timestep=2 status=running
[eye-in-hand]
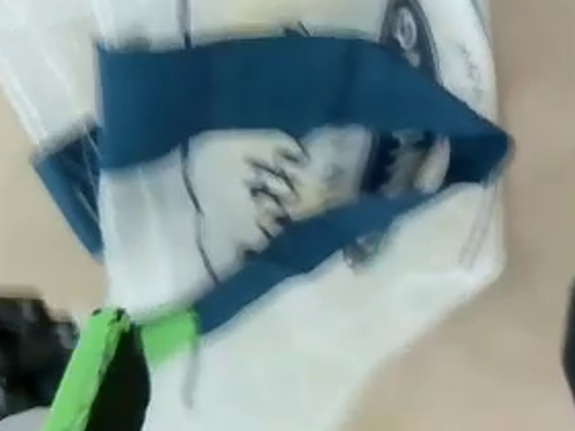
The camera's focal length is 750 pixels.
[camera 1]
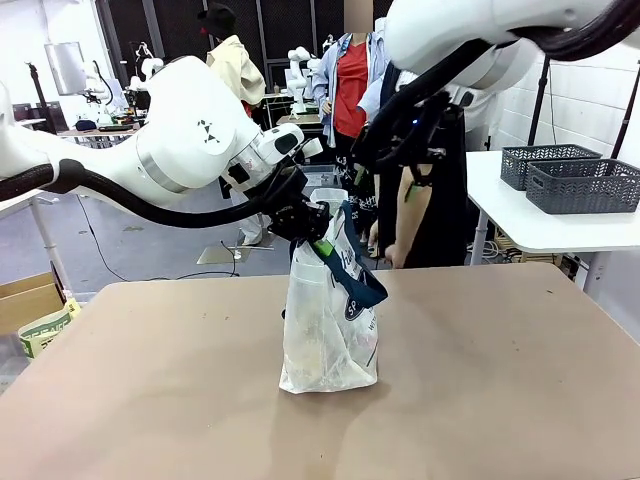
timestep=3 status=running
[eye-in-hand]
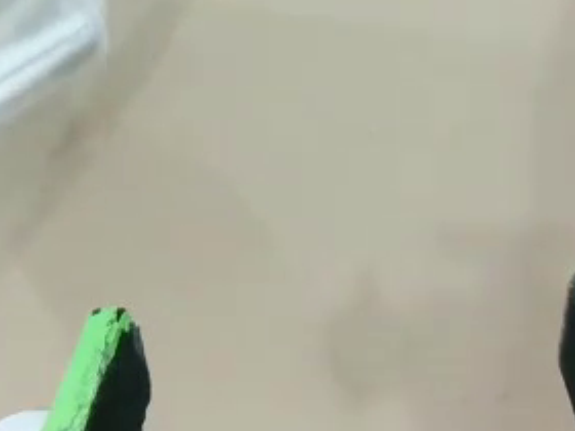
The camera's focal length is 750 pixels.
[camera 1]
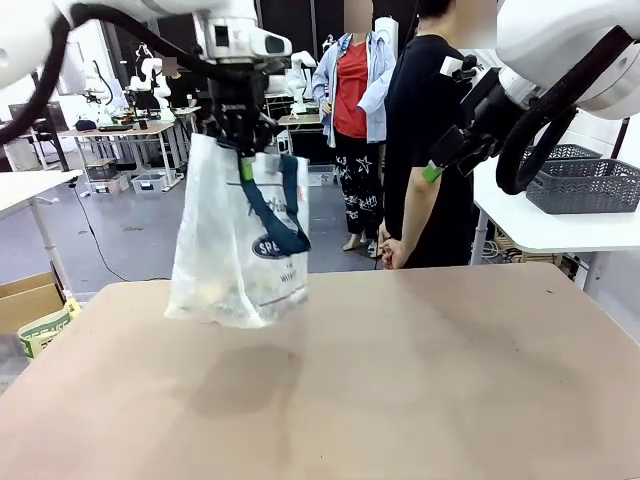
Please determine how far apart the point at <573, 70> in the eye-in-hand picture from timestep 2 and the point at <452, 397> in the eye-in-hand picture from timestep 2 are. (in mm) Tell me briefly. About 239 millimetres, straight-line.
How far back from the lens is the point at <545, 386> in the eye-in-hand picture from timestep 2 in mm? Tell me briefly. 475 millimetres.
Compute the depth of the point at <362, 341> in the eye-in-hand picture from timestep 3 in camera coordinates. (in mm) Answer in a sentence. Its depth is about 494 millimetres.
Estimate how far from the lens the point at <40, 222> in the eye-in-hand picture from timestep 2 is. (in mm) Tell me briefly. 633 millimetres from the camera.
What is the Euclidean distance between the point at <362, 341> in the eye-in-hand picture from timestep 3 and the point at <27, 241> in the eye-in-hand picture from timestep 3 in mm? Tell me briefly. 274 millimetres
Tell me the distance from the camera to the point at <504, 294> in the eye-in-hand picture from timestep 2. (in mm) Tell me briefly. Maybe 469 millimetres.
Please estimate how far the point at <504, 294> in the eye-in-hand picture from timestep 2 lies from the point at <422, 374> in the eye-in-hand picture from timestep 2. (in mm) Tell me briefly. Roughly 88 millimetres in a straight line.
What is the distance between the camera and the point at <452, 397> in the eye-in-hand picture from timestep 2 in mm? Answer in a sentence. It's 510 millimetres away.
